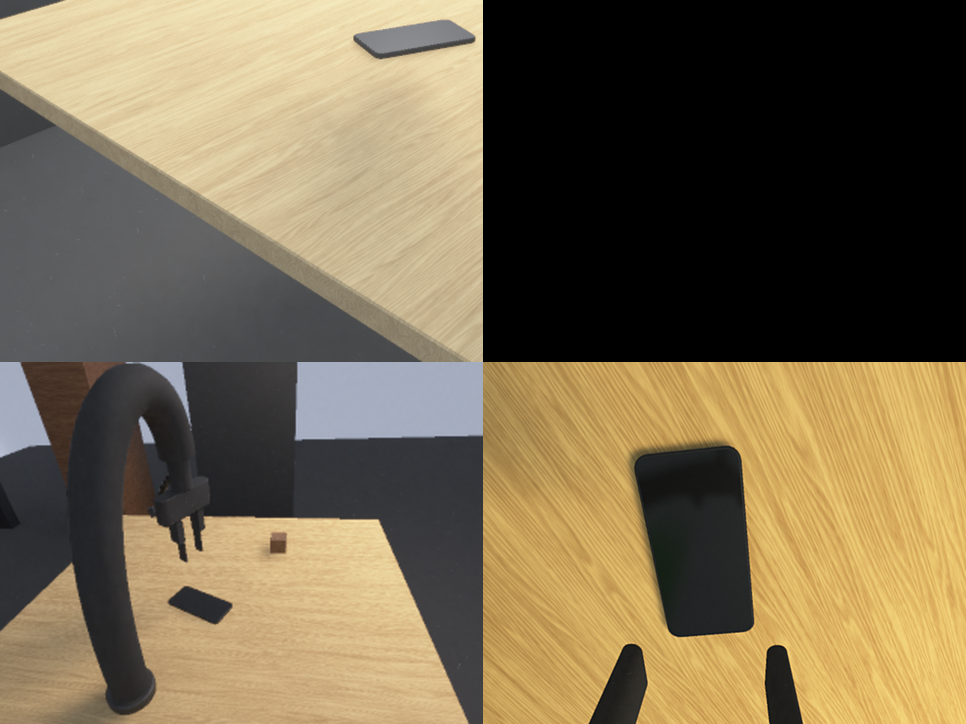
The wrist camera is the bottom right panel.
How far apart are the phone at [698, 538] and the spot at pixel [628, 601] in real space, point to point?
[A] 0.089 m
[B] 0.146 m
[A]
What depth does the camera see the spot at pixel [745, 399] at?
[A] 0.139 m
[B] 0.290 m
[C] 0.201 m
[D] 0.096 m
[C]
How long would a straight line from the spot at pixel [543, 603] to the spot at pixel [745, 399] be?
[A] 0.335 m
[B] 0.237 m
[B]
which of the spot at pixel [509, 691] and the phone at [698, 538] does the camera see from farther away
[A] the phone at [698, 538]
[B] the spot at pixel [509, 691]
[B]
